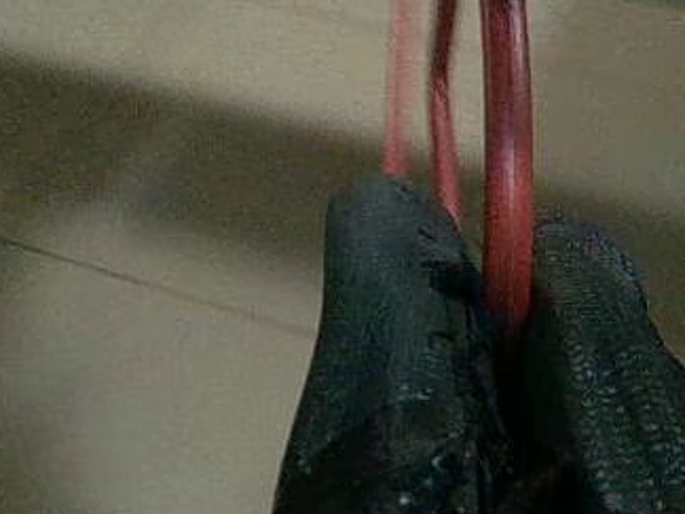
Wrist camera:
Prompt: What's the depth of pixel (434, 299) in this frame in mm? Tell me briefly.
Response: 70 mm or so.

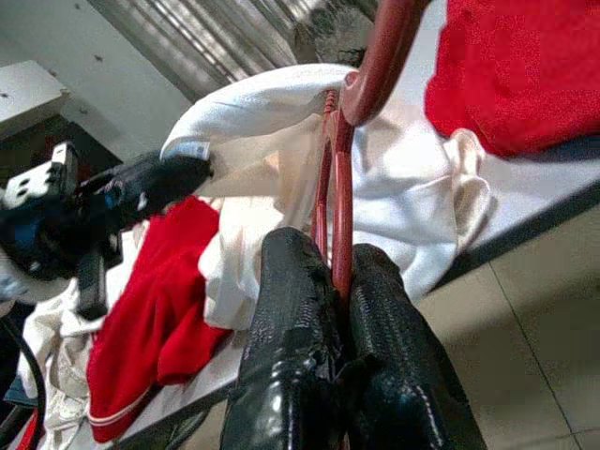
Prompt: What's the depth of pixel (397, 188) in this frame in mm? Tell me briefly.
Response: 237 mm or so.

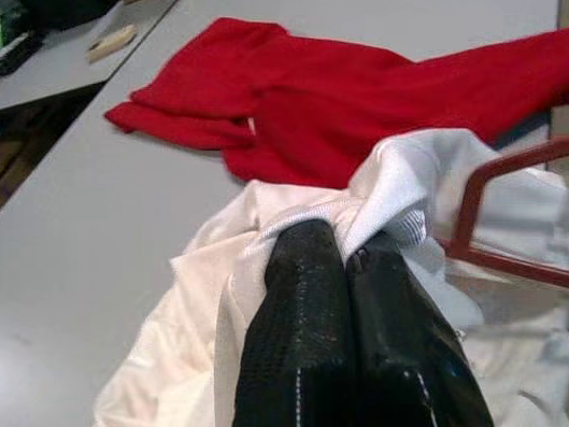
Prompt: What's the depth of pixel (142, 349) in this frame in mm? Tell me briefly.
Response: 293 mm or so.

